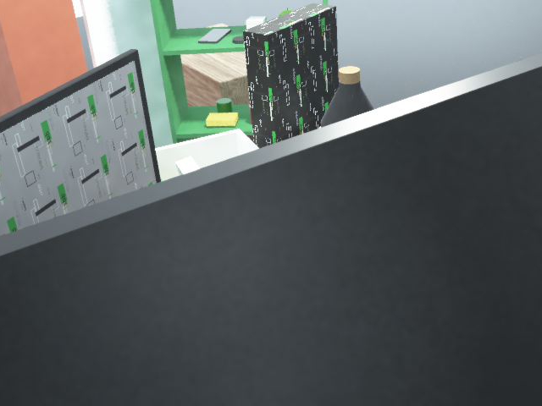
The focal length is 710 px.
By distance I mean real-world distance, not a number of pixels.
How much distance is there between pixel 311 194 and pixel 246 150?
32.93 inches

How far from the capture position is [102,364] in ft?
1.392

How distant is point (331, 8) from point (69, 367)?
1.015 metres

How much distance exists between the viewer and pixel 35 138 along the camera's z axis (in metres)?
0.605

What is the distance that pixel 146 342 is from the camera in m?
0.436

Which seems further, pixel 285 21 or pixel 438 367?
pixel 285 21

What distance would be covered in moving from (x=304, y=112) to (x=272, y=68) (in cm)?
13.6

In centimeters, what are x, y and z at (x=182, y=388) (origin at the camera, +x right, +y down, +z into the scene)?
(-5.8, 12.1, 46.6)

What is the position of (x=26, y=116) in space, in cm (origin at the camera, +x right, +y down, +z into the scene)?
(-20.1, -7.2, 59.3)

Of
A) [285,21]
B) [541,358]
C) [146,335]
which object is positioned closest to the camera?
[146,335]

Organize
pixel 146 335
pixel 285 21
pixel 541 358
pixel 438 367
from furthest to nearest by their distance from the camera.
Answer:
pixel 285 21 → pixel 541 358 → pixel 438 367 → pixel 146 335

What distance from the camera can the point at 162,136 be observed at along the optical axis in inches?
109.05

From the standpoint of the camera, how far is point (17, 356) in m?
0.391

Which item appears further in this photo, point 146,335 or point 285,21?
point 285,21

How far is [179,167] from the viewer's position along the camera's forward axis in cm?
116.8

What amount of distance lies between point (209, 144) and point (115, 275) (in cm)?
91.9

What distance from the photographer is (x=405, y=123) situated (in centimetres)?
48.3

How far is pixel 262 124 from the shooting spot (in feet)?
4.179

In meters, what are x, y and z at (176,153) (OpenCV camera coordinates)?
(-0.171, -0.090, 1.294)

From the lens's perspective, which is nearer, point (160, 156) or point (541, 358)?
point (541, 358)

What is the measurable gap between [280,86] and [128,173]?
564 mm

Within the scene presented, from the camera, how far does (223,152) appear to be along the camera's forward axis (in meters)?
1.331

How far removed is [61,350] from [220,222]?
11.6cm
